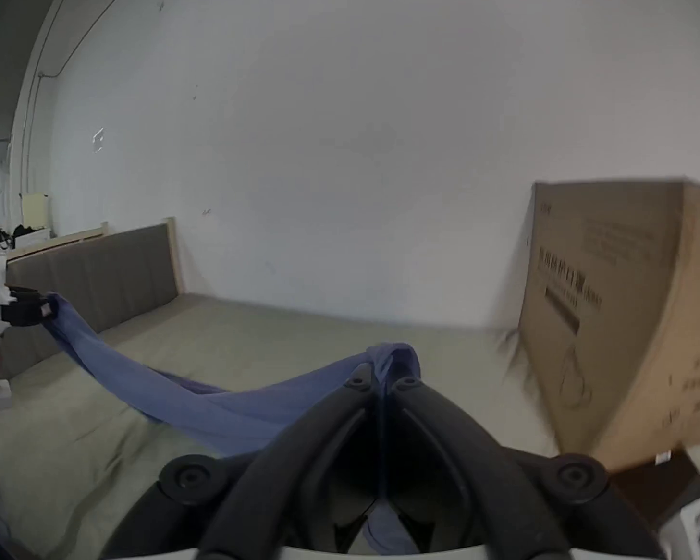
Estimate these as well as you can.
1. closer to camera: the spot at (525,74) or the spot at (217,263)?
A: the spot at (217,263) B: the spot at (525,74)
B
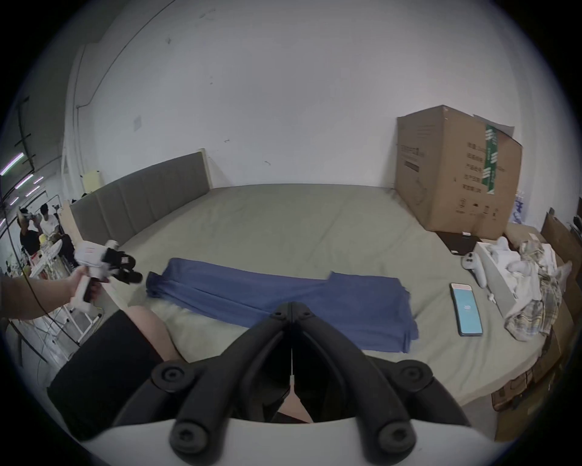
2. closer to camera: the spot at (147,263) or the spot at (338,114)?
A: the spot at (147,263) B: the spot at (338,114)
A
